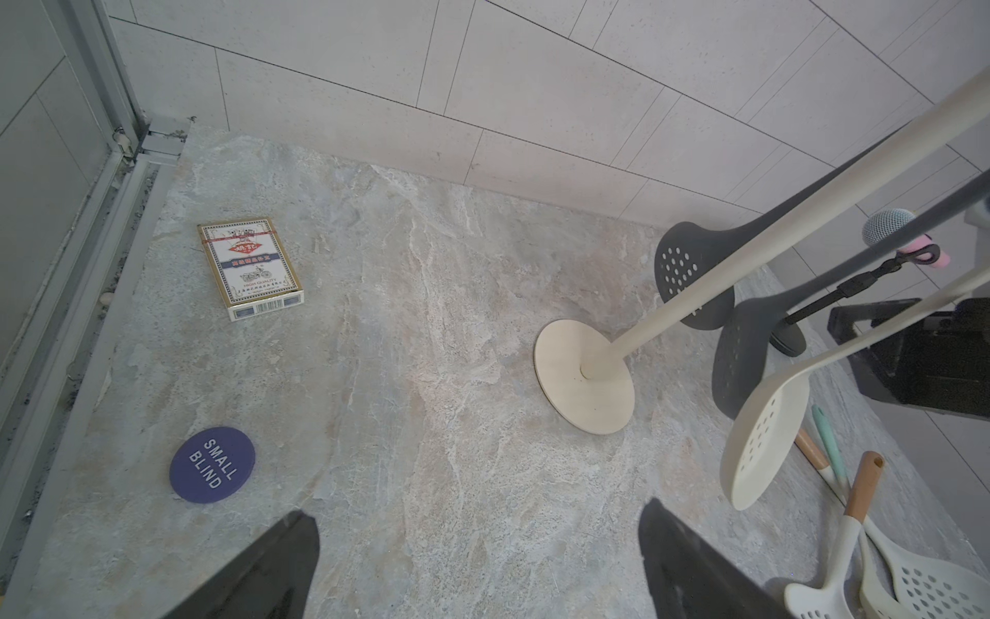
Ignoring sideways offset, the purple disc is ahead of the fingertips along the tool axis by 0.107 meters.
Laterally, the purple disc lies away from the gripper tips by 0.184 meters left.
